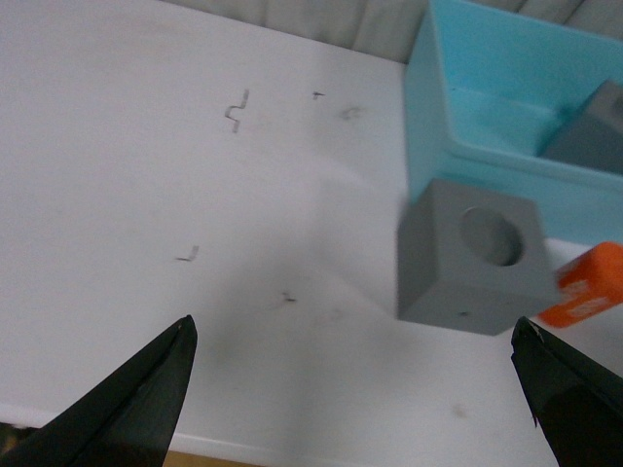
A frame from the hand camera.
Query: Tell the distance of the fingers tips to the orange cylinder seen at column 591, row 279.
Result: 27.5 centimeters.
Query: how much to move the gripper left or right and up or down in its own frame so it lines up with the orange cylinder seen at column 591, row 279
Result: Right: 20.1 centimeters, down: 10.1 centimeters.
